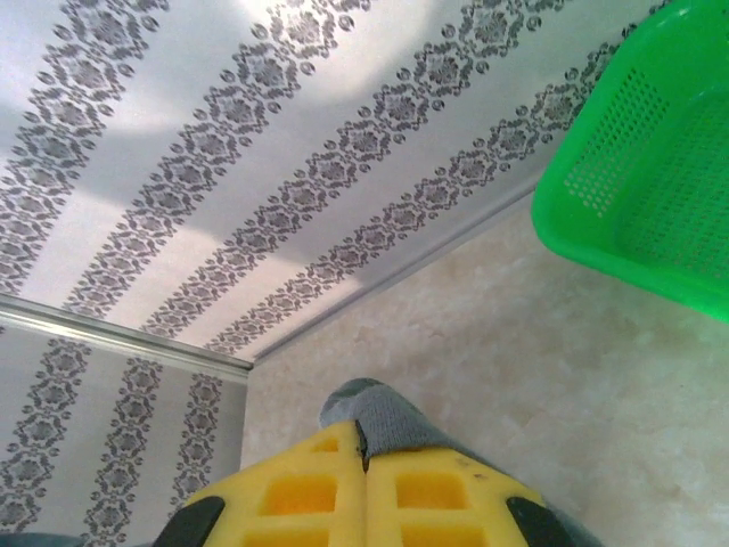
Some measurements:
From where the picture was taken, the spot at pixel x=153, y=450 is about 822 mm away.
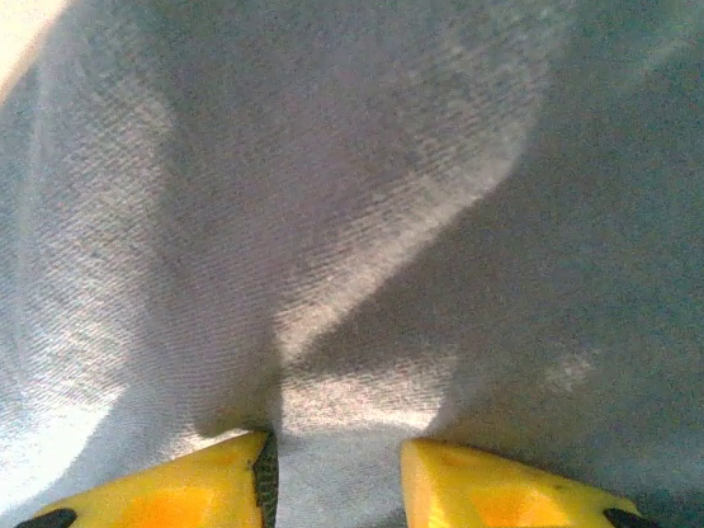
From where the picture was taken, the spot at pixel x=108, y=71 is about 69 mm away.
